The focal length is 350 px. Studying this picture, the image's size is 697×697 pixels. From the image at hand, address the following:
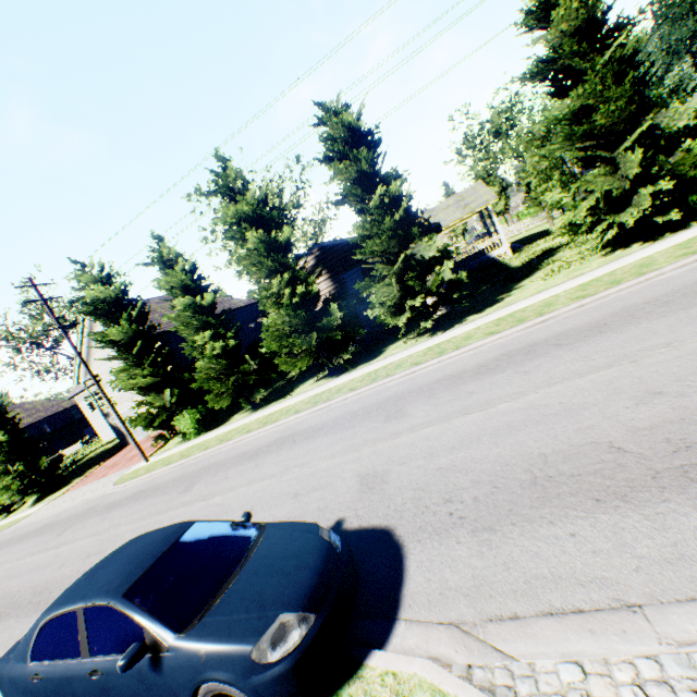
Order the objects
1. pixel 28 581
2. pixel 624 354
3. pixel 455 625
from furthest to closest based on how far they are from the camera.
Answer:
pixel 28 581 → pixel 624 354 → pixel 455 625

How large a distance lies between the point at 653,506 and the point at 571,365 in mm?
4011

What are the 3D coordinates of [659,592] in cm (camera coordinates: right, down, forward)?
(257, 202, 288)

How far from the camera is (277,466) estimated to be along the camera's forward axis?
32.4 feet

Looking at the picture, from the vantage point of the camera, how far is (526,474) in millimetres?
4867

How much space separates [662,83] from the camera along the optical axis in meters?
47.7

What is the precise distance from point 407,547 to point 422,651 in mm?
1353

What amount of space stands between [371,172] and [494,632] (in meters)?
14.9

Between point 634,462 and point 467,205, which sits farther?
point 467,205

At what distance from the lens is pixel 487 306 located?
15.7m

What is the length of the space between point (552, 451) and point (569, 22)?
1387 centimetres

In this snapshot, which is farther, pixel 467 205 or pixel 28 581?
pixel 467 205

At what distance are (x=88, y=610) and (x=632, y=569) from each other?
18.6 feet

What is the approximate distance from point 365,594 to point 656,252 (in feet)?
42.5

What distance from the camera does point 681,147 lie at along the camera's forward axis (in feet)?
38.9

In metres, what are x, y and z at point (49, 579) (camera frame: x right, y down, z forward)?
(-8.87, 6.87, 10.34)

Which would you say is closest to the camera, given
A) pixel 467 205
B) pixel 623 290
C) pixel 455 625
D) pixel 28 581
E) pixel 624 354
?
pixel 455 625

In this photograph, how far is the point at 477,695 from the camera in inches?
109

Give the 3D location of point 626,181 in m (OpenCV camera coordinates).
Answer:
(9.22, -5.54, 11.55)

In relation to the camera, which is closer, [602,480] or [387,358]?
[602,480]

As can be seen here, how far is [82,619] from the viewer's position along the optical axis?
397 cm

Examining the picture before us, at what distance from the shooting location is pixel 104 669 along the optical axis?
3676mm

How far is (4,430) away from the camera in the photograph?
2823cm
